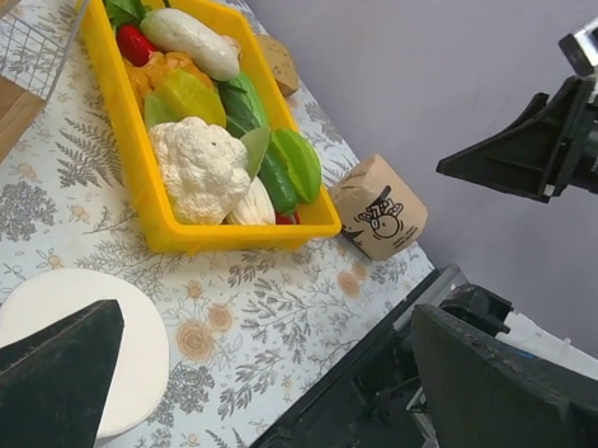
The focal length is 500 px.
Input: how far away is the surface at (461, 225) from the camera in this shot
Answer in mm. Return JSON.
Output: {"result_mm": 852}
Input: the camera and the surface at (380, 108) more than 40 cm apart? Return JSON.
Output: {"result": true}
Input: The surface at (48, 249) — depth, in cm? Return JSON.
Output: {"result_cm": 41.5}
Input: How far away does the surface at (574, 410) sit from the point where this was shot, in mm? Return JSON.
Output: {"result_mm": 72}
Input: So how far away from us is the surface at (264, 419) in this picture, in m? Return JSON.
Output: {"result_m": 0.465}
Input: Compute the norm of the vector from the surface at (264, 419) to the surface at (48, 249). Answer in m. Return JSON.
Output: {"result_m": 0.252}
